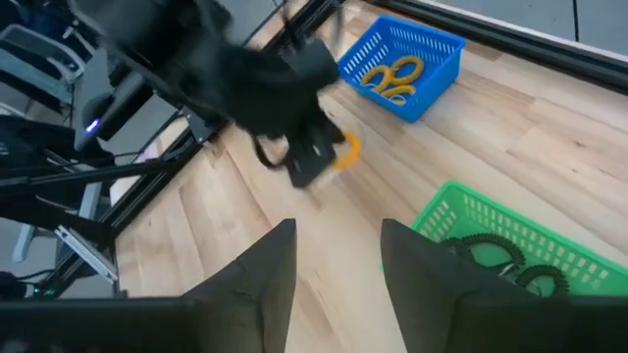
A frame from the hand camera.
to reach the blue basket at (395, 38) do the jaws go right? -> yes
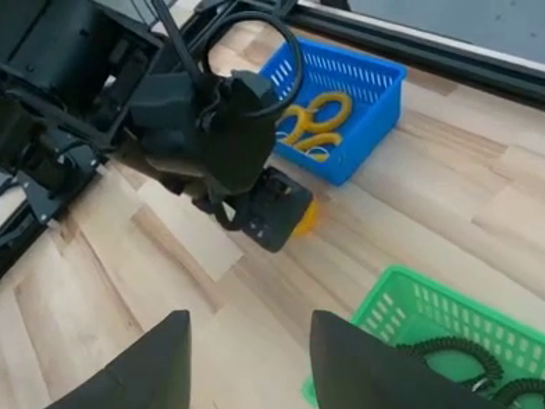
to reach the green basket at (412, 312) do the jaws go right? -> yes
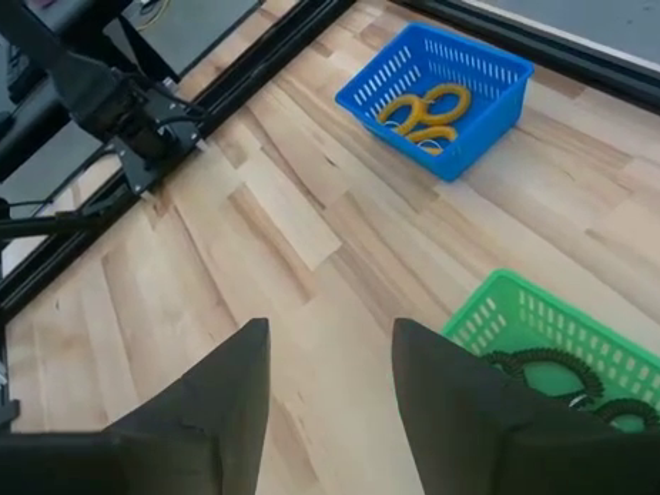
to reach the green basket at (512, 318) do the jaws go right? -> yes
